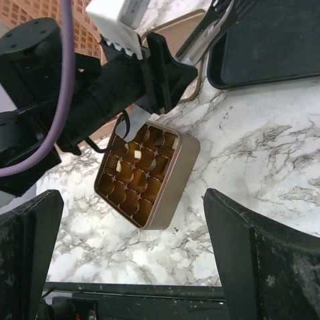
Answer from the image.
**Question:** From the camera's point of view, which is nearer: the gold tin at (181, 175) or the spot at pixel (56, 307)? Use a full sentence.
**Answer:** In the comparison between the gold tin at (181, 175) and the spot at pixel (56, 307), the closer to the camera is the gold tin at (181, 175).

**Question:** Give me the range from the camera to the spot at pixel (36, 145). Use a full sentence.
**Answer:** The estimated depth of the spot at pixel (36, 145) from the camera is 24.7 cm.

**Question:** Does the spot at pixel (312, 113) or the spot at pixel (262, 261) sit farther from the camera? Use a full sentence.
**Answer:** Comparing the spot at pixel (312, 113) with the spot at pixel (262, 261), the object at greater depth is the spot at pixel (312, 113).

